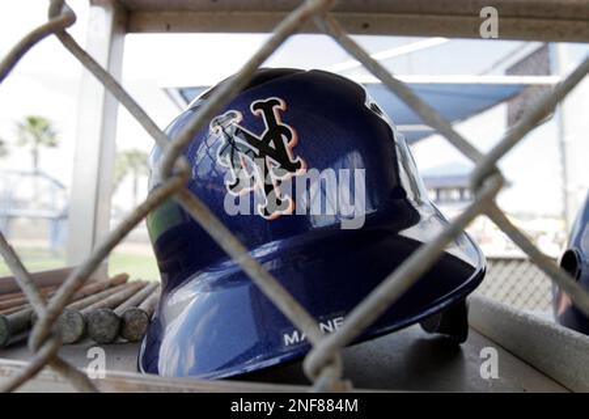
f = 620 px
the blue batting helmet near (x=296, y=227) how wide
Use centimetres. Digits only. 21.7
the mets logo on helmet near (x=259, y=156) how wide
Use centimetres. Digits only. 5.0
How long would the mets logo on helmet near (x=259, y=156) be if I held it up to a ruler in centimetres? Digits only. 7.3
